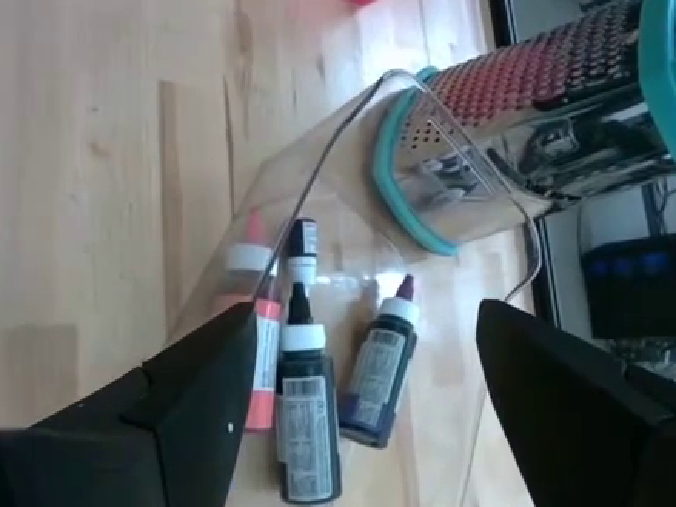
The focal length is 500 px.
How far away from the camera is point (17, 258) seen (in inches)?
8.83

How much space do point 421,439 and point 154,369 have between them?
1.136ft

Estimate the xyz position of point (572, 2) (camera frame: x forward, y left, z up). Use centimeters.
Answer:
(337.0, -158.2, 169.7)

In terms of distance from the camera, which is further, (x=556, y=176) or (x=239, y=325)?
(x=556, y=176)

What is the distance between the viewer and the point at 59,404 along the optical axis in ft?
0.746

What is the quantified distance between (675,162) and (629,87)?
0.053 meters

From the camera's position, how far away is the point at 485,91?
34.2 cm

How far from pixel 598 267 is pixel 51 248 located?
289.8 cm

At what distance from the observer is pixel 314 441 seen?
0.896ft

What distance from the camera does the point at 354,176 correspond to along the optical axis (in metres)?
0.381

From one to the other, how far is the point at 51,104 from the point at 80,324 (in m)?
0.109

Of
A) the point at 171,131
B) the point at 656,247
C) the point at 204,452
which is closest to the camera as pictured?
the point at 204,452

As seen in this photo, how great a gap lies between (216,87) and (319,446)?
8.73 inches

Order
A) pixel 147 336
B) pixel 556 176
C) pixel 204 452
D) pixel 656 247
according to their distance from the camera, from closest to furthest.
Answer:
pixel 204 452 < pixel 147 336 < pixel 556 176 < pixel 656 247

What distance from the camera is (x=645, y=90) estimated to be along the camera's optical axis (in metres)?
0.261

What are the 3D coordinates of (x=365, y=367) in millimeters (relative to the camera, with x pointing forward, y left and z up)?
(323, -18, -73)

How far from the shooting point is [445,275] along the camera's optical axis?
44.0 centimetres

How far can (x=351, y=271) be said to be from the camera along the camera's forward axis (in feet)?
1.185

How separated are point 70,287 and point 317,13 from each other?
27.2cm

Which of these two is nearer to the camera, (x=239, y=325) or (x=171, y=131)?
(x=239, y=325)

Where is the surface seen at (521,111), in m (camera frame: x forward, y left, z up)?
(0.312, -0.114, 0.088)

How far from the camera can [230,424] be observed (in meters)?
0.084

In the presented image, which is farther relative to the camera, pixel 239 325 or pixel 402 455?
pixel 402 455
